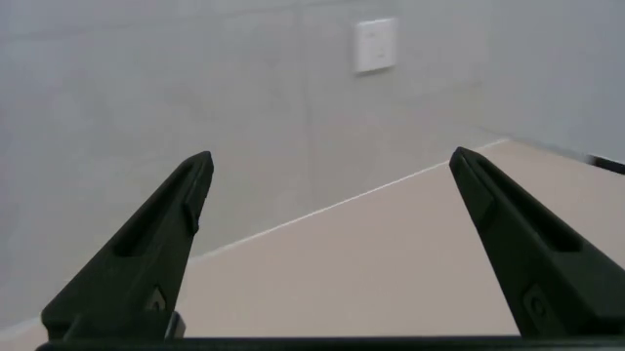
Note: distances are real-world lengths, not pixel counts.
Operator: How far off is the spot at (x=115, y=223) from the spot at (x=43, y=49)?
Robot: About 254 mm
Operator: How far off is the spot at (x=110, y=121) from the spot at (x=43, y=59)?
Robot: About 98 mm
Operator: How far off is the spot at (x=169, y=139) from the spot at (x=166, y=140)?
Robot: About 5 mm
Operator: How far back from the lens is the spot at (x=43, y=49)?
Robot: About 383 mm
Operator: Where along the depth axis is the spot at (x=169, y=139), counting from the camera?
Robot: About 495 mm
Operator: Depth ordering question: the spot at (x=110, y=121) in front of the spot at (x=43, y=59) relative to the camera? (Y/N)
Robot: N
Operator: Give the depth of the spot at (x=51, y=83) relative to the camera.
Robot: About 399 mm
